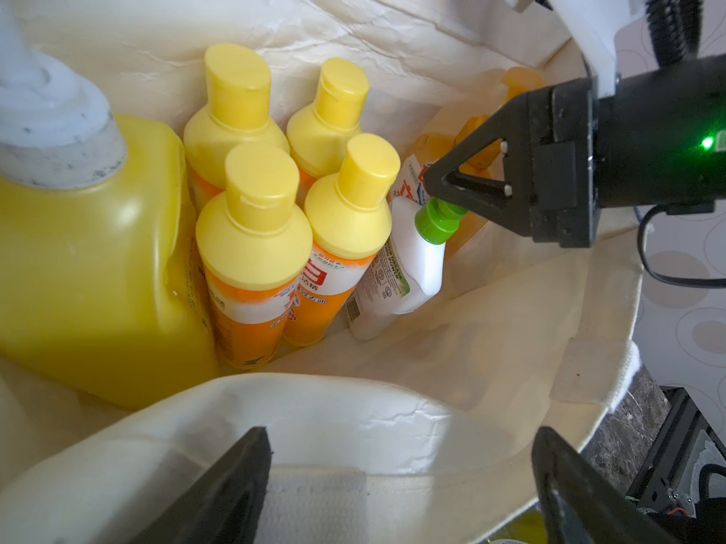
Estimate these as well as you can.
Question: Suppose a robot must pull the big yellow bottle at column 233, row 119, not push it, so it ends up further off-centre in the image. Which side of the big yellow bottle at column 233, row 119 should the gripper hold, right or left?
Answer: left

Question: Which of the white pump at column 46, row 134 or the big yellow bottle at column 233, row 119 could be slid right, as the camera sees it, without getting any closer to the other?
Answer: the big yellow bottle

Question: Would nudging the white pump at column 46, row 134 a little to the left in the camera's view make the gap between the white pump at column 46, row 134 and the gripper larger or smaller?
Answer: larger

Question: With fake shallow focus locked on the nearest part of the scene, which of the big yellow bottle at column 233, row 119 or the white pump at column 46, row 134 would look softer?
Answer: the big yellow bottle

